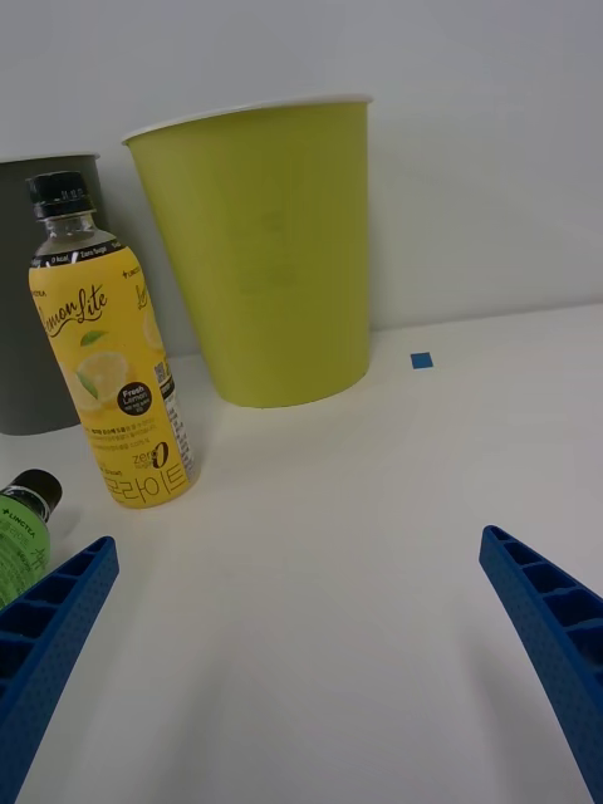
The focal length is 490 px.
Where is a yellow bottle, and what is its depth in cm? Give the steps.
Position in the image: (93, 303)
Opposite edges: (50, 173), (160, 503)
Apparent span = sqrt((160 - 50)**2 + (503 - 173)**2) = 348 px
Actual span ~ 20.5 cm
Depth = focal length * actual span / apparent span = 490 * 20.5 / 348 = 28.9 cm
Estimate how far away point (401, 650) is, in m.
0.211
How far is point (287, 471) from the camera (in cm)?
34.7
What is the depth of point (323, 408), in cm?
42.5
